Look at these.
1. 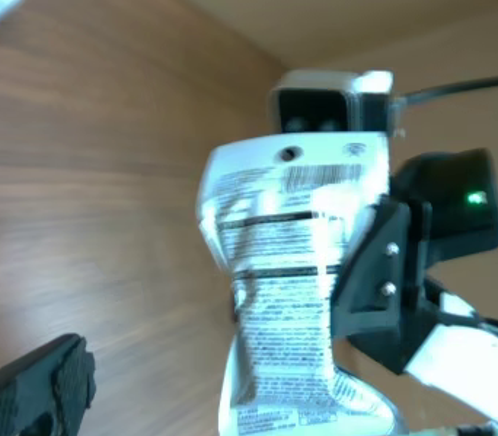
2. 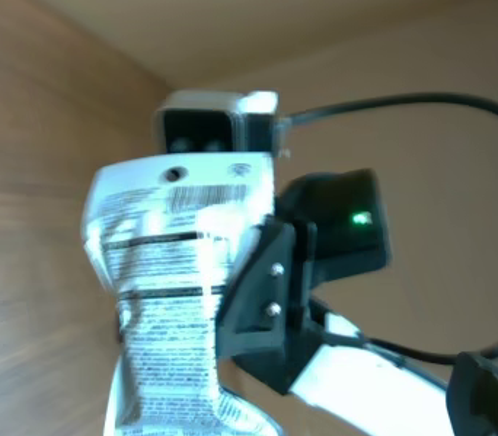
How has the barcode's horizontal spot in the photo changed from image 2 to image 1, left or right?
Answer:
right
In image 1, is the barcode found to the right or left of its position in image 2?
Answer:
right
